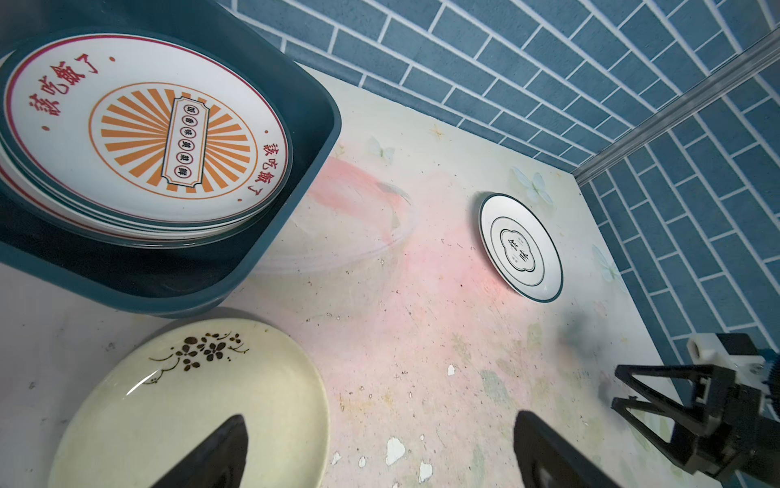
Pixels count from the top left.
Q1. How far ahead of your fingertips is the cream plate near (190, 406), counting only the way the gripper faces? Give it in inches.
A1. 2.8 inches.

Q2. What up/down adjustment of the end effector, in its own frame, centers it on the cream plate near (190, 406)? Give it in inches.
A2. 3.1 inches down.

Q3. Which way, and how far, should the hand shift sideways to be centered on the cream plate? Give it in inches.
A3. 5.2 inches left.

